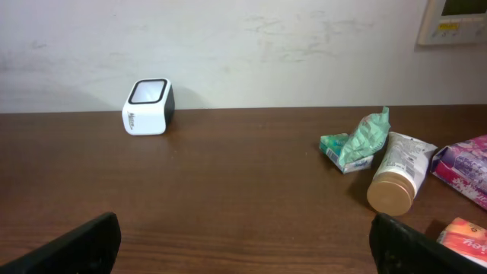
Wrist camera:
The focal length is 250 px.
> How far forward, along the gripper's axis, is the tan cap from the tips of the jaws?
17.0 cm
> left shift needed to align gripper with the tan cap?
No
